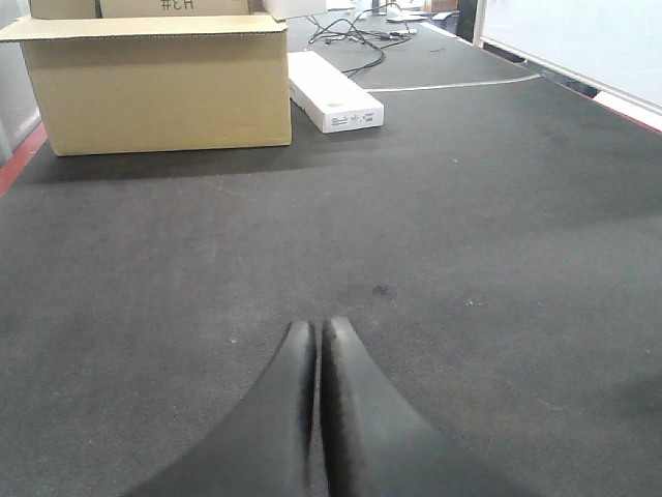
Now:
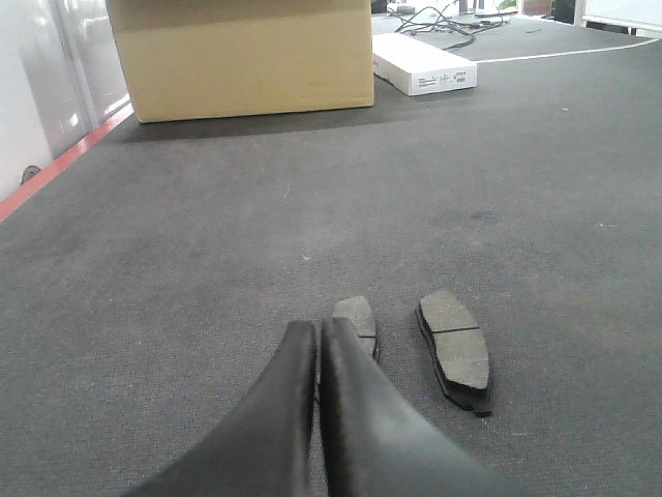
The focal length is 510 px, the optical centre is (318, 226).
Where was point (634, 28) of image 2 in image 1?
[521, 58]
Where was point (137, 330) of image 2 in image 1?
[85, 428]
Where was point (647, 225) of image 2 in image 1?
[504, 303]
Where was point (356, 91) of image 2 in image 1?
[274, 131]
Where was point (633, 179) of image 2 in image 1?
[500, 251]
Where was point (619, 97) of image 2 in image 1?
[499, 149]
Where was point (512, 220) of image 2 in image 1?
[404, 295]
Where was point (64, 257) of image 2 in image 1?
[2, 340]
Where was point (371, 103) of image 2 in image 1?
[289, 142]
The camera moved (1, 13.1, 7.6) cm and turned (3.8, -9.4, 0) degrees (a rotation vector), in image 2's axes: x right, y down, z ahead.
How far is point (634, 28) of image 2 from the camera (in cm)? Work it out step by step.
Match in image 1: (521, 58)
Lens distortion: small
With the camera's turn undone = (521, 58) rotated by (-3.8, 9.4, 0) degrees = (620, 82)
Shift in y = 82 - 28 = 54 px
Pixels from centre = 82 - 226 = -144 px
Depth = (focal length * move down - pixels from centre * move ahead) / shift = (510 * 13.1 - (-144) * 7.6) / 54 = (6681 - (-1094.4)) / 54 = 7775.4 / 54 = 144.0 cm
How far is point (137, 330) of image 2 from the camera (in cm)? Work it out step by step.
Match in image 1: (85, 428)
Lens distortion: small
With the camera's turn undone = (85, 428) rotated by (-3.8, 9.4, 0) degrees = (175, 455)
Shift in y = 455 - 330 = 125 px
Pixels from centre = 455 - 226 = 229 px
Depth = (focal length * move down - pixels from centre * move ahead) / shift = (510 * 13.1 - 229 * 7.6) / 125 = (6681 - 1740.4) / 125 = 4940.6 / 125 = 39.5 cm
